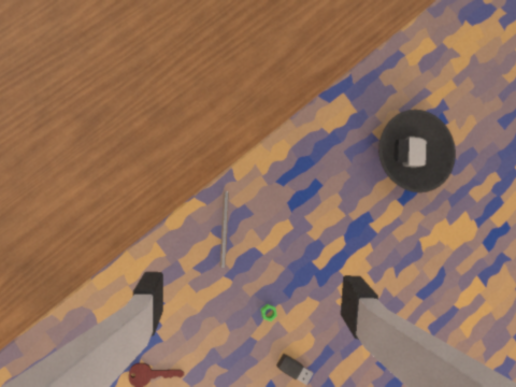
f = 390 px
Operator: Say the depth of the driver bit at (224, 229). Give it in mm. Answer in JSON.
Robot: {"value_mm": 352}
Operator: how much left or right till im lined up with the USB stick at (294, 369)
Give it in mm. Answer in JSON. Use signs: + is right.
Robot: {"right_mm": 48}
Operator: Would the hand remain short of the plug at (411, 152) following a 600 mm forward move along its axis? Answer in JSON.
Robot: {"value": false}
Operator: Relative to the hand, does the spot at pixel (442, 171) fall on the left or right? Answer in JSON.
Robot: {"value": "right"}
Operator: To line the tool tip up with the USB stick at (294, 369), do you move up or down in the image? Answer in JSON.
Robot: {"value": "down"}
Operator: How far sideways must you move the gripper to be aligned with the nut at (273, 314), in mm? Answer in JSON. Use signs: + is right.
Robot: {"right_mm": 30}
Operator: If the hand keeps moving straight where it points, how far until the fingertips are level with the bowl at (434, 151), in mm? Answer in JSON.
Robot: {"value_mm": 247}
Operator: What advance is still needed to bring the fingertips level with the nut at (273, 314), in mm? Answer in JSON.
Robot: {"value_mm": 192}
